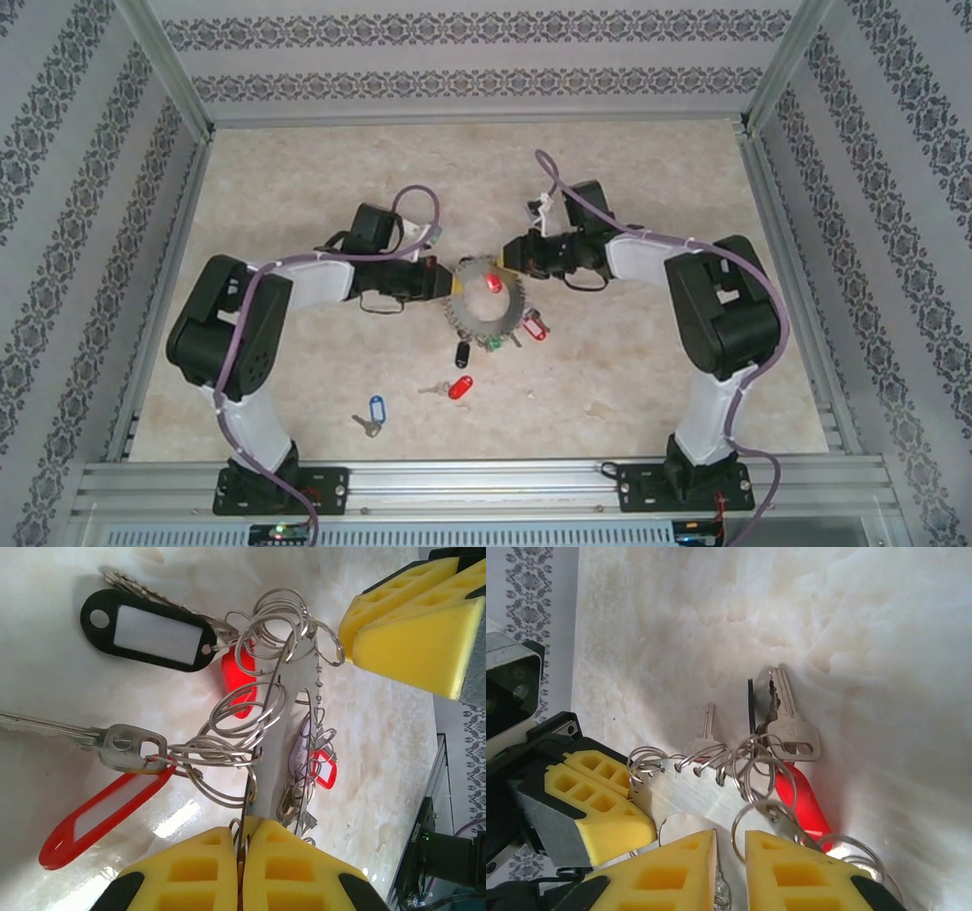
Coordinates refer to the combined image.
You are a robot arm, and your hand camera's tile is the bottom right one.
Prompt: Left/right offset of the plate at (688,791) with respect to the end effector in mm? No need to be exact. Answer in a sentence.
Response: The off-center distance of the plate at (688,791) from the gripper centerline is 18 millimetres left.

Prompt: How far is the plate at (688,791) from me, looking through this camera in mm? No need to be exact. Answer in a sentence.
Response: The image puts the plate at (688,791) at a depth of 129 millimetres.

